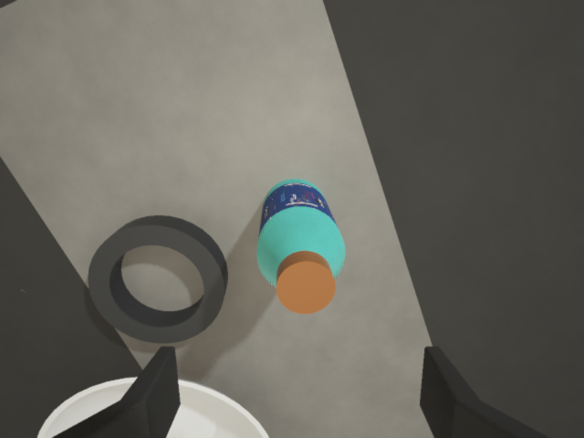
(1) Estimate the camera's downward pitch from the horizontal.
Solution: 71°
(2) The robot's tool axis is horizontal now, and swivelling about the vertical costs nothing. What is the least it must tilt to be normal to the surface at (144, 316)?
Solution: 0°
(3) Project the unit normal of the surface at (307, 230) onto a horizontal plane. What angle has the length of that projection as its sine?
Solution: 62°
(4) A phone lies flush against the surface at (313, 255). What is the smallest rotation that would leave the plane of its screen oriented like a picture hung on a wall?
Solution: 2°
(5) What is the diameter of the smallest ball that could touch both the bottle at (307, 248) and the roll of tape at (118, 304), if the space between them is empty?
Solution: 4.6 cm
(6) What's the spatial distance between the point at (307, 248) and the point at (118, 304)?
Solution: 19.6 cm
